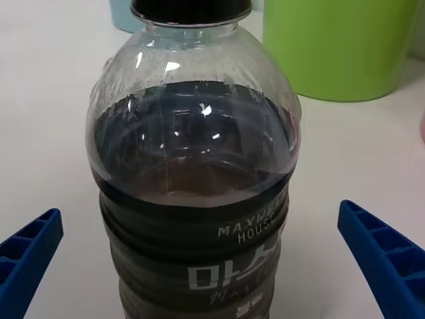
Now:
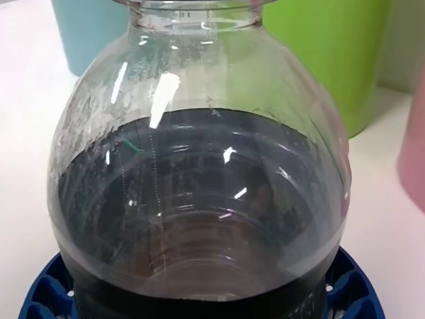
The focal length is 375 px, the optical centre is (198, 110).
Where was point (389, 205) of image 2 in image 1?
[408, 154]
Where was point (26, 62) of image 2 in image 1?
[74, 17]
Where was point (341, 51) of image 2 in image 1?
[374, 8]
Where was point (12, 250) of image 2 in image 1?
[61, 160]
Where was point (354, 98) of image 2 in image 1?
[384, 57]
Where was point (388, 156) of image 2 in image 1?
[413, 115]
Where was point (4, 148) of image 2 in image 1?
[54, 84]
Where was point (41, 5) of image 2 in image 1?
out of view
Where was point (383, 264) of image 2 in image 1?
[396, 199]
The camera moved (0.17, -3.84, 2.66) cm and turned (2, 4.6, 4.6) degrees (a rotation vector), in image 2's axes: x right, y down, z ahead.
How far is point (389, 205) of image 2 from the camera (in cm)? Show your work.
In image 1: (408, 154)
Lens distortion: small
With the camera's turn undone = (408, 154) rotated by (-2, -4.6, -4.6) degrees = (374, 150)
Shift in y = 150 − 205 = -55 px
Pixels from centre = 150 − 110 = 40 px
Depth = (focal length × move down − pixels from centre × move ahead) / shift = (375 × (-3.84) − 40 × 2.66) / (-55) = (-1440 − 106.4) / (-55) = -1546.4 / (-55) = 28.1 cm
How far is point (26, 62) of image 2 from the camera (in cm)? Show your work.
In image 1: (74, 17)
Lens distortion: small
With the camera's turn undone = (74, 17) rotated by (-2, -4.6, -4.6) degrees = (34, 40)
Shift in y = 40 − 62 = -22 px
Pixels from centre = 40 − 110 = -70 px
Depth = (focal length × move down − pixels from centre × move ahead) / shift = (375 × (-3.84) − (-70) × 2.66) / (-22) = (-1440 − (-186.2)) / (-22) = -1253.8 / (-22) = 57.0 cm
